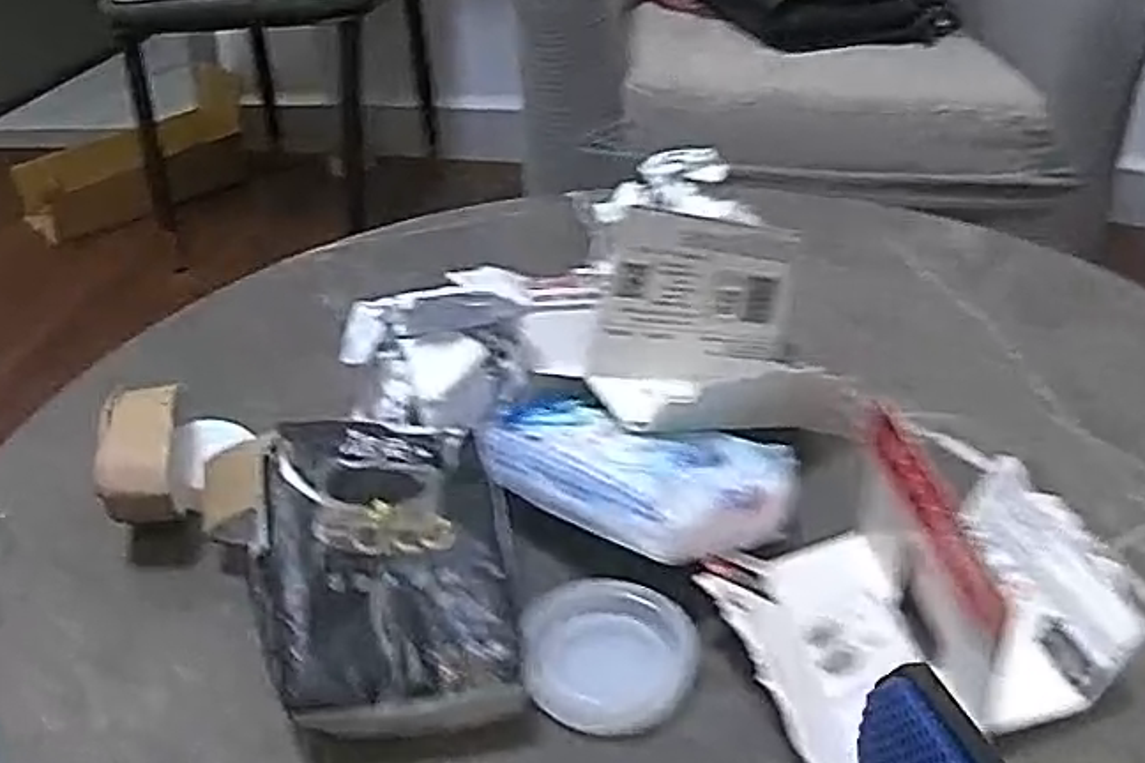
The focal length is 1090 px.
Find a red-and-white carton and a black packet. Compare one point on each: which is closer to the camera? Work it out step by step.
Red-and-white carton: at (972, 592), depth ≈ 21.2 cm
Black packet: at (389, 610), depth ≈ 23.5 cm
Compare the depths: 21.2 < 23.5
Closer: red-and-white carton
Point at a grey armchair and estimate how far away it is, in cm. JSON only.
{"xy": [841, 108], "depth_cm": 103.9}
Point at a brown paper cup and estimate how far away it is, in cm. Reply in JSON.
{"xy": [151, 451], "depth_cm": 28.7}
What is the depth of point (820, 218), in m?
0.45
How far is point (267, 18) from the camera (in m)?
1.36
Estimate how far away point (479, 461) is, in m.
0.27
